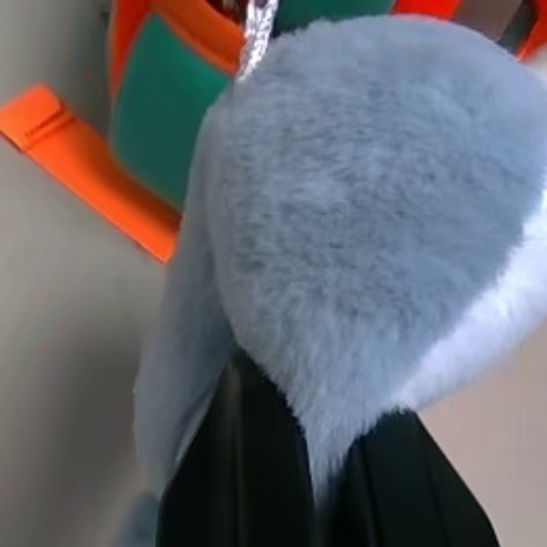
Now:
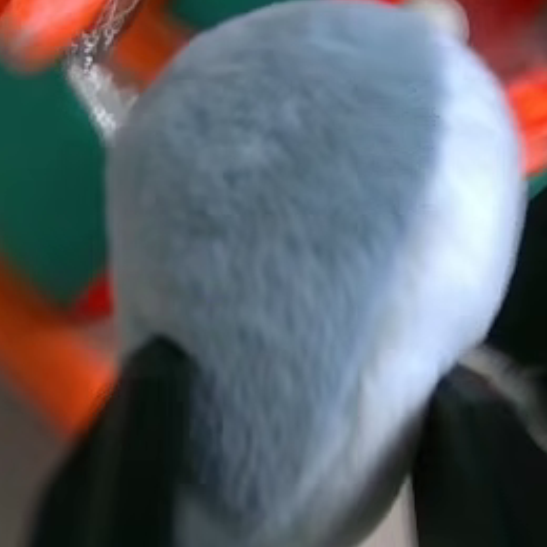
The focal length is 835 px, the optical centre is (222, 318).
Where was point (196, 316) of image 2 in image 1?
moved
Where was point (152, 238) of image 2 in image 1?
moved
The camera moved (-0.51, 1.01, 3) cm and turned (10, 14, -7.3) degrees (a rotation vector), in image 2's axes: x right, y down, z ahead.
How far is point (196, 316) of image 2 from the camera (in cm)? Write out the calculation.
In image 1: it moved, so can't triangulate
Depth by eye ≈ 11.5 cm
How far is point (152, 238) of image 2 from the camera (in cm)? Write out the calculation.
In image 1: it moved, so can't triangulate
Depth by eye ≈ 12.2 cm
